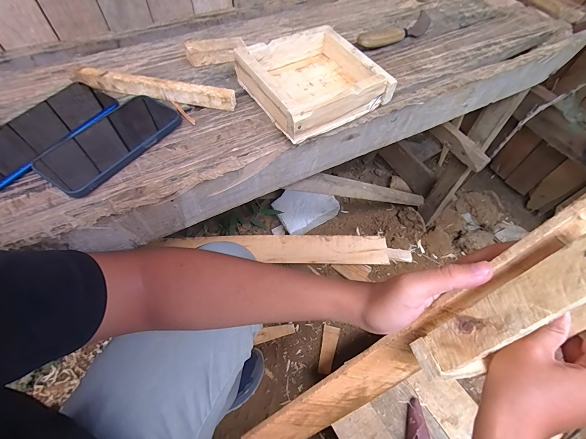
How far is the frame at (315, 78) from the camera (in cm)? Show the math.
Opposite edges: (234, 49), (397, 82)
Physical size ≈ 21.5 cm
Size in pixels = √((397 − 234)² + (82 − 49)²) = 166 px
Focal length ≈ 290 px
Distance from the camera = focal length × physical size ÷ size in pixels = 290 × 21.5 ÷ 166 = 37.6 cm
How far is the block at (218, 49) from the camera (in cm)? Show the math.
Opposite edges: (185, 52), (246, 45)
Physical size ≈ 8.8 cm
Size in pixels = √((246 − 185)² + (52 − 45)²) = 61 px
Distance from the camera = focal length × physical size ÷ size in pixels = 290 × 8.8 ÷ 61 = 41.8 cm
